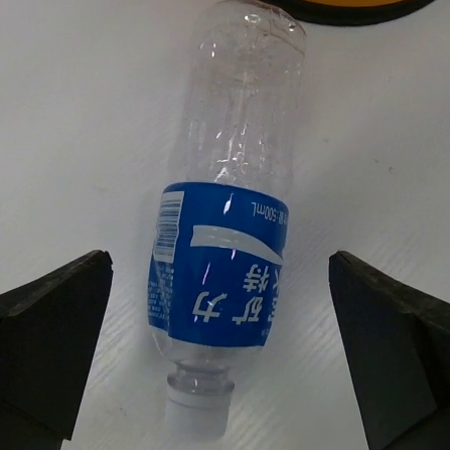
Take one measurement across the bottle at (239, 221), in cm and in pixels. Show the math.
Physical size ≈ 6.0 cm
Opposite edges: (159, 210), (286, 229)
Size in the image = √((286 − 159)² + (229 − 210)²) = 128 px
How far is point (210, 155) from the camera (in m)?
0.179
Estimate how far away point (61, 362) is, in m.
0.108
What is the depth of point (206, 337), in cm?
16.4
